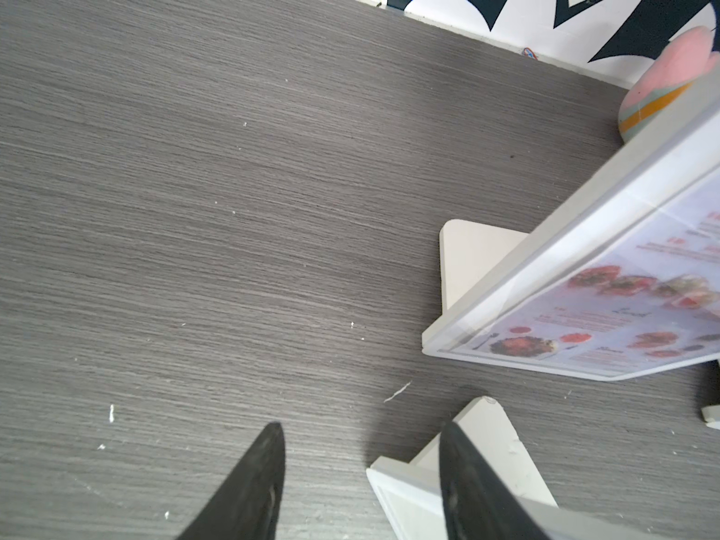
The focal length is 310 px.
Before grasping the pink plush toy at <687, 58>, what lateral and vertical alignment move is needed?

27.6 cm to the right, 11.6 cm up

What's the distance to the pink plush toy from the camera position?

about 25.7 cm

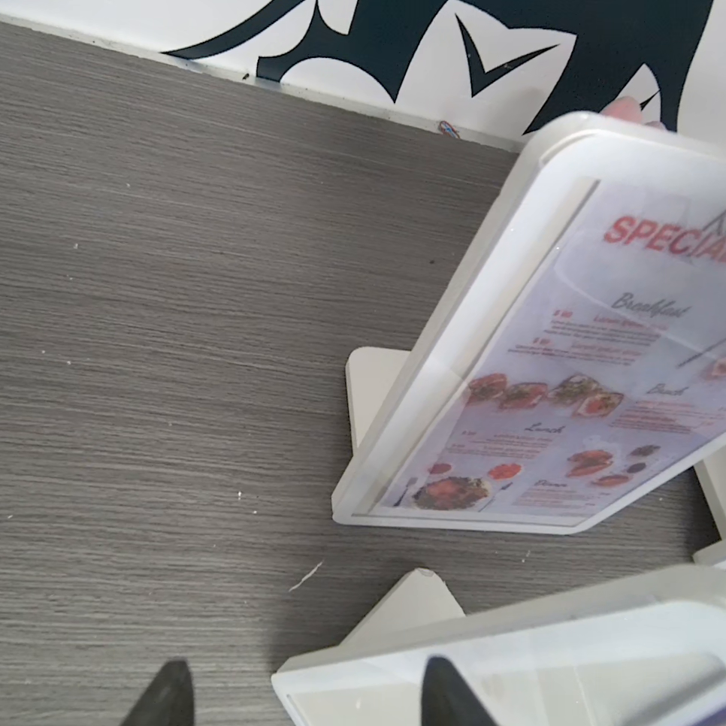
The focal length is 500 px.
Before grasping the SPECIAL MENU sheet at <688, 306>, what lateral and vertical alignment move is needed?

12.9 cm to the right, 4.0 cm up

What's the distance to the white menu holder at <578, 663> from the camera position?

about 11.3 cm

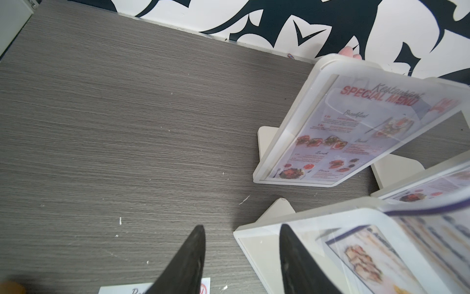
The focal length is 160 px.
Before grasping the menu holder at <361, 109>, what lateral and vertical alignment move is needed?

12.2 cm to the right, 4.0 cm up

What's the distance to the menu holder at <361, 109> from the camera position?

about 16.4 cm

